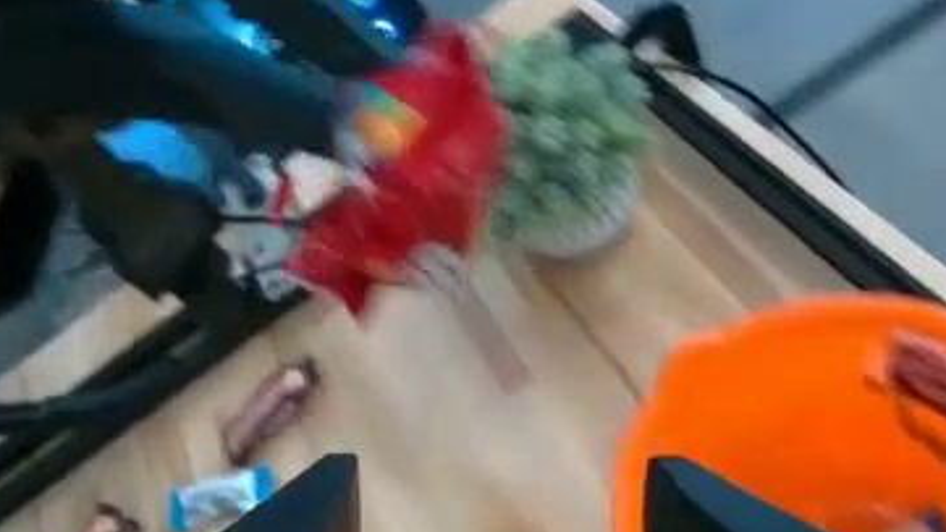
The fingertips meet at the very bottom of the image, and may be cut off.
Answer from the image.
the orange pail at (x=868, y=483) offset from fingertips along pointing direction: 268 millimetres
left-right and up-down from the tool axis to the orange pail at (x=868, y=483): Right 195 millimetres; down 146 millimetres
